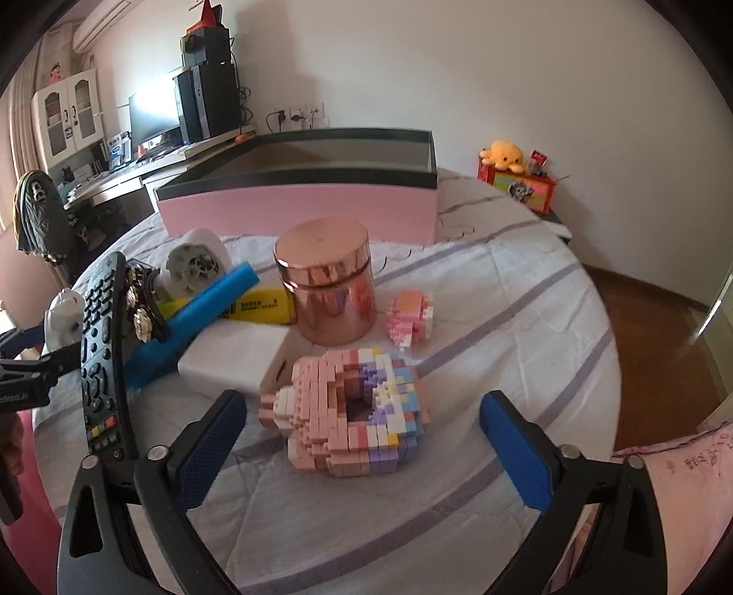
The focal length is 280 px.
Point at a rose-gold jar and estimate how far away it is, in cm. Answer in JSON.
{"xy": [324, 261], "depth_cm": 11.6}
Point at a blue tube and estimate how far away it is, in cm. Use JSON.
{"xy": [154, 360], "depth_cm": 11.8}
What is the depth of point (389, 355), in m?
0.119
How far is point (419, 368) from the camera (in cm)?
12.9
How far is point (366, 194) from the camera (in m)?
0.193
